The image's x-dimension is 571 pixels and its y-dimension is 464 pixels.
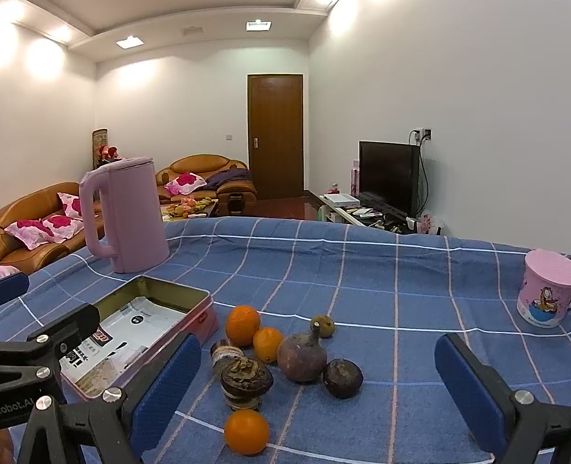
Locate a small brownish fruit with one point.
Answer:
(323, 326)

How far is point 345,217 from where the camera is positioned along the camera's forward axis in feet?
6.622

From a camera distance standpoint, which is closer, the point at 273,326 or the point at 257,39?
the point at 273,326

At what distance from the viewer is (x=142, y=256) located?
0.518 meters

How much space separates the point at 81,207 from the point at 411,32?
6.794ft

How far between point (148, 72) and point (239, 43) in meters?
1.520

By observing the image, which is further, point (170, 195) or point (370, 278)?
point (170, 195)

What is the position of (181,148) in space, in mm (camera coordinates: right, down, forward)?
(-1649, -1317, 4105)

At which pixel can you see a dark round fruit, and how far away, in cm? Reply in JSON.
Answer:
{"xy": [342, 378], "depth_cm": 22.7}

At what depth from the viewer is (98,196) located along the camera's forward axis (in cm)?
356.7

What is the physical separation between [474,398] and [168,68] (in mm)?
4919

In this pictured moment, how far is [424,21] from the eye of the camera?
1291 mm

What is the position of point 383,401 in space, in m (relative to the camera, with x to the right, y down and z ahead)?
(0.086, 0.154, 0.213)

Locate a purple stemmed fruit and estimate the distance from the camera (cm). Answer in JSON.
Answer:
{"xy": [302, 357], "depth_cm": 23.6}

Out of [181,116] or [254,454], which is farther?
[181,116]

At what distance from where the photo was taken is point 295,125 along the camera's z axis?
4368 millimetres

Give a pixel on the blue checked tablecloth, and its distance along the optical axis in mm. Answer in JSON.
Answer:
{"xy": [406, 286], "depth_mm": 405}

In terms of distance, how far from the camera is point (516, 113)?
841 millimetres

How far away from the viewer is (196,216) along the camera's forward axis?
7.148 ft

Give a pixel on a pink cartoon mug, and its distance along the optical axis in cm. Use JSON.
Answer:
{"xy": [547, 295], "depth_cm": 24.6}

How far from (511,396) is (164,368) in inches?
4.28

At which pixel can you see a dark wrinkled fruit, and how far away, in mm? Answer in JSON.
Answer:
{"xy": [247, 379], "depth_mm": 199}

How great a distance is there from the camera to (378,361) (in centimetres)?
26.7
